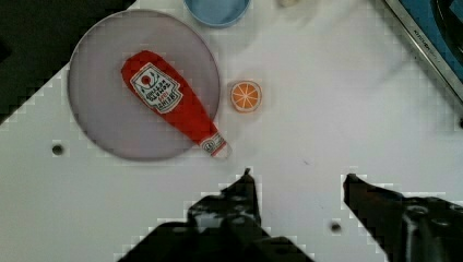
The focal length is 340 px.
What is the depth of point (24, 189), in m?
0.55
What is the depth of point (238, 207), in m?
0.12
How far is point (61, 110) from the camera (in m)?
0.56
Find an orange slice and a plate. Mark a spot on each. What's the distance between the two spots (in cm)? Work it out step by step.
Orange slice: pixel (246, 96), depth ≈ 54.8 cm
Plate: pixel (104, 109), depth ≈ 54.8 cm
Gap in the image plane ≈ 23.1 cm
Depth gap = 54.8 - 54.8 = 0.0 cm
Straight-line distance = √(gap in the image plane² + depth gap²) = √(23.1² + 0.0²) = 23.1 cm
